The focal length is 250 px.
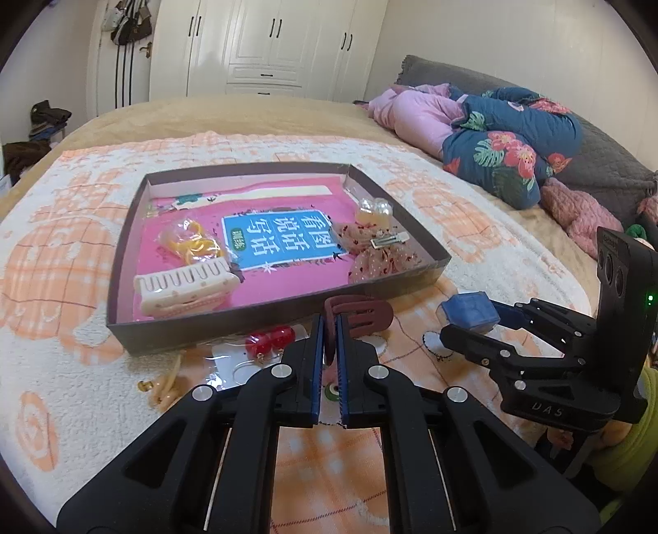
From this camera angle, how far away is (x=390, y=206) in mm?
290

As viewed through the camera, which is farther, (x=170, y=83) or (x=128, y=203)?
(x=170, y=83)

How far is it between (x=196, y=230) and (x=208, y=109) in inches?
34.33

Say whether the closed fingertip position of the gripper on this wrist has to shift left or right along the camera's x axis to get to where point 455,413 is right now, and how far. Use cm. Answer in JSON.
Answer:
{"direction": "right", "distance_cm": 3.6}

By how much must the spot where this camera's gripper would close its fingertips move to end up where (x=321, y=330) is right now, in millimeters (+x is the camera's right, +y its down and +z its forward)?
(-3, -5, -25)

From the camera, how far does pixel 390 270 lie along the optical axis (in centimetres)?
23.4

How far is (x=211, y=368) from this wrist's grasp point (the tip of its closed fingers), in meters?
0.08

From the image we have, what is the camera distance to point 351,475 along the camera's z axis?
0.11 metres

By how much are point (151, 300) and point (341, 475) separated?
0.501 feet

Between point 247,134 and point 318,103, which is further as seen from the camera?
point 318,103

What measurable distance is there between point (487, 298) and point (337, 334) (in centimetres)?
13.4

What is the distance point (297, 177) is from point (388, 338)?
0.26 meters

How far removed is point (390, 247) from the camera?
0.24m

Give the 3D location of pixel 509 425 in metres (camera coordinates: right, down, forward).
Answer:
(0.148, 0.134, 0.133)

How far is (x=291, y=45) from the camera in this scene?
1818 millimetres

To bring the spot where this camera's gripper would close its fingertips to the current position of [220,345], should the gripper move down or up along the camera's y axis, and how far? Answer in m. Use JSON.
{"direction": "down", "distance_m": 0.020}

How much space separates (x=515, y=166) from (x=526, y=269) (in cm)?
37.2

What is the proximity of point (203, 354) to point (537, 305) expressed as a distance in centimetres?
26.7

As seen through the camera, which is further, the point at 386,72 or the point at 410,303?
the point at 386,72

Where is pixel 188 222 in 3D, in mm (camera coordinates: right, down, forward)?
(-137, -38, 220)

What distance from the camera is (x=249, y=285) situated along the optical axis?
204 millimetres

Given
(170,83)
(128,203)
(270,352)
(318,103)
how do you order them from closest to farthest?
(270,352) → (128,203) → (318,103) → (170,83)

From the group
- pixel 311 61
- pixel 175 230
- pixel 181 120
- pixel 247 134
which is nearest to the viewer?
pixel 175 230

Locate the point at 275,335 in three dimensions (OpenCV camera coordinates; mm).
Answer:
(-34, 47, 154)

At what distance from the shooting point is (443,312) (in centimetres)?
16.3

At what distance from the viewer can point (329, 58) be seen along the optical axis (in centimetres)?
204.5

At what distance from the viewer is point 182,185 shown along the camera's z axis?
275 mm
